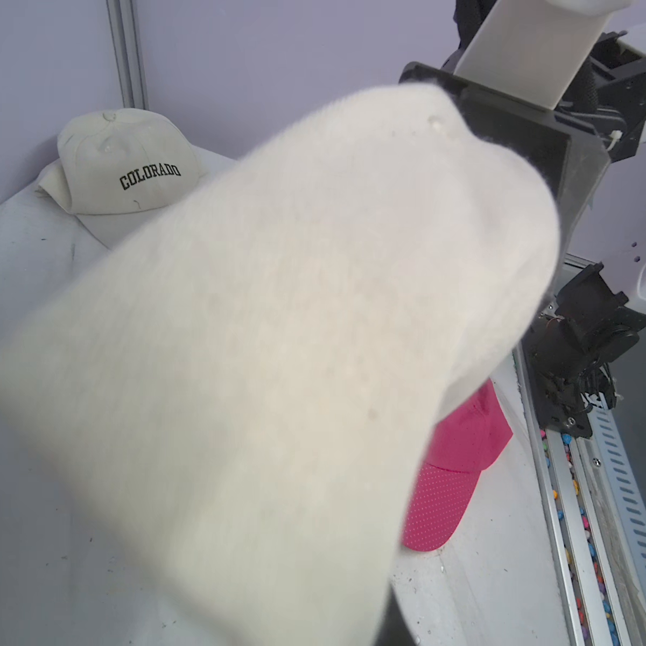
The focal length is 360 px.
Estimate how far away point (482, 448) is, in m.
0.381
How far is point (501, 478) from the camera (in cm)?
40.4
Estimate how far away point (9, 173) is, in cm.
47.8
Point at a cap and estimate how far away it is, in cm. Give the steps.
Position in the image: (126, 169)
Edge pixels: (77, 216), (164, 117)
Span in pixels = √((164 − 77)² + (216 − 117)²) = 132 px
Actual span ≈ 17.6 cm
Depth = focal length × actual span ÷ span in pixels = 360 × 17.6 ÷ 132 = 48.0 cm
